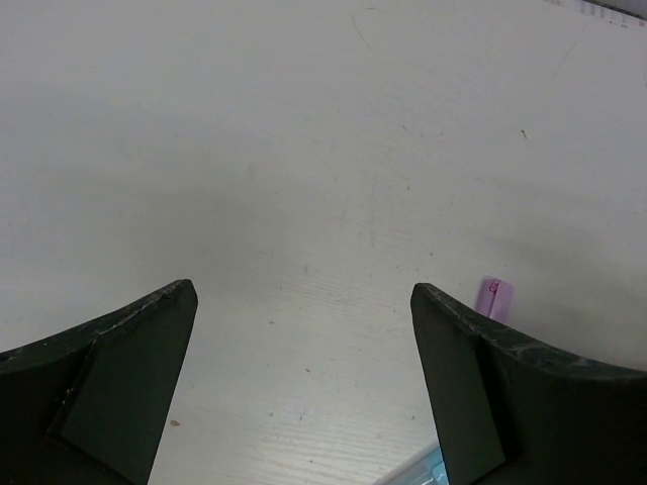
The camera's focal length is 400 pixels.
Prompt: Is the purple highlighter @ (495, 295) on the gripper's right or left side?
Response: Right.

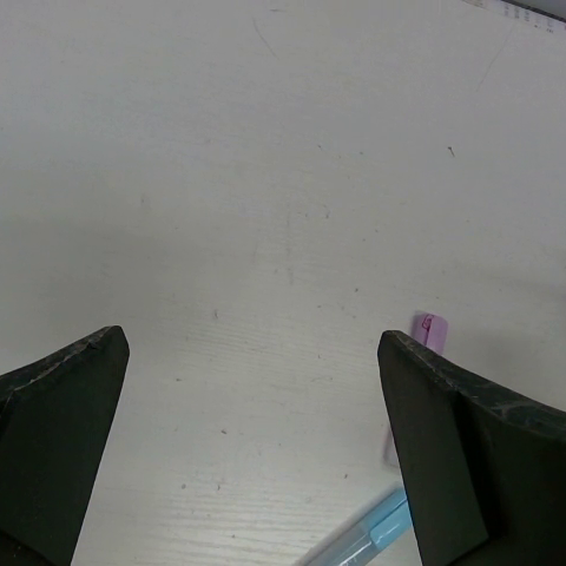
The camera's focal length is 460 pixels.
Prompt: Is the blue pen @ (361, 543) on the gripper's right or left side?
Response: Right.

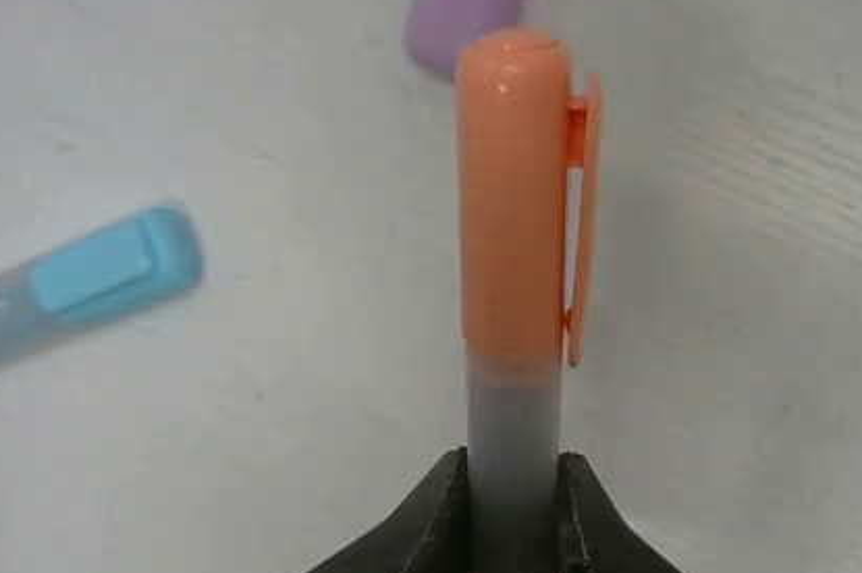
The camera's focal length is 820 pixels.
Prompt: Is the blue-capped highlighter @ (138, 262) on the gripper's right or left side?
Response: Left.

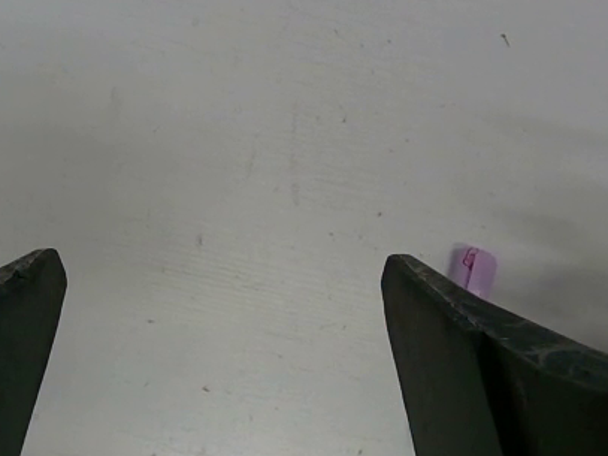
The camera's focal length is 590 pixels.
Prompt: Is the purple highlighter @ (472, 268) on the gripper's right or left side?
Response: Right.

